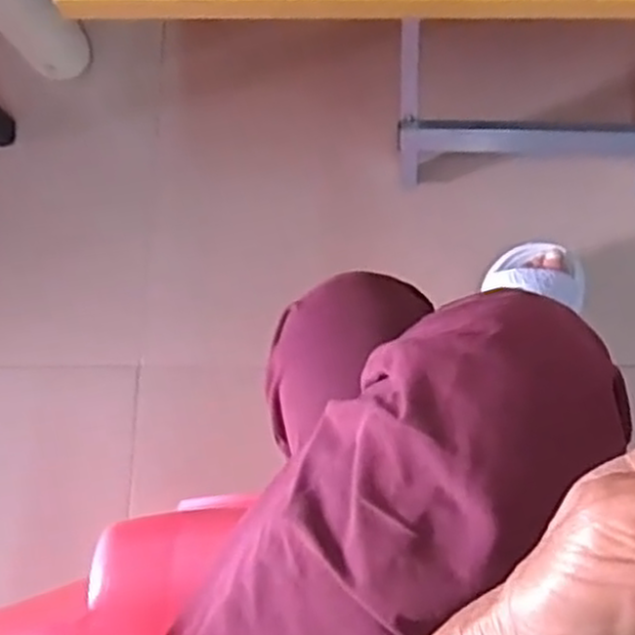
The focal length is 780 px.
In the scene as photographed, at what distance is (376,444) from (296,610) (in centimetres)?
7.4

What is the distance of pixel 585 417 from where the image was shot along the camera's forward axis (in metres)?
0.290

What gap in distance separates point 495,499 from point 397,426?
0.046 meters

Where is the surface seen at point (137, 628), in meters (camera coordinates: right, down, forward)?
(-0.111, 0.194, 0.502)

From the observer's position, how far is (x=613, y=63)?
859mm

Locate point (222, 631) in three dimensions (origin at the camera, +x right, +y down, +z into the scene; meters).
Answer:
(-0.039, 0.131, 0.330)

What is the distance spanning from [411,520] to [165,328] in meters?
0.741

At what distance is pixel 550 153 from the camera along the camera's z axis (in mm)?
798

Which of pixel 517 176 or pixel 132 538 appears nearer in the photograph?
pixel 132 538

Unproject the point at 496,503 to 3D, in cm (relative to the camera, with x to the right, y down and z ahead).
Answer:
(6.8, 7.0, 28.7)

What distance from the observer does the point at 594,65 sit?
86.9 cm

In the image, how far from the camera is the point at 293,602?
1.029 feet

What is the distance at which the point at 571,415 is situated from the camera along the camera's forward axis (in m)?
0.288

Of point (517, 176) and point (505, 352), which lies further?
point (517, 176)

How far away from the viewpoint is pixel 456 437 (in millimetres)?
288

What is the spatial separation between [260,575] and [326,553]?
0.037m

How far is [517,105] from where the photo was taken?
2.995 feet

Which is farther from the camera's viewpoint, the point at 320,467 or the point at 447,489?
the point at 320,467

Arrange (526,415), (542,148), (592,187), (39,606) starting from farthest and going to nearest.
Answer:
(592,187) → (542,148) → (39,606) → (526,415)

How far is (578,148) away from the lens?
79.2cm

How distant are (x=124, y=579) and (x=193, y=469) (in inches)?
17.72

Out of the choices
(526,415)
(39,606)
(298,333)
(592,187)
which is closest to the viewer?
(526,415)

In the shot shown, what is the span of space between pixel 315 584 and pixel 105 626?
0.233 metres
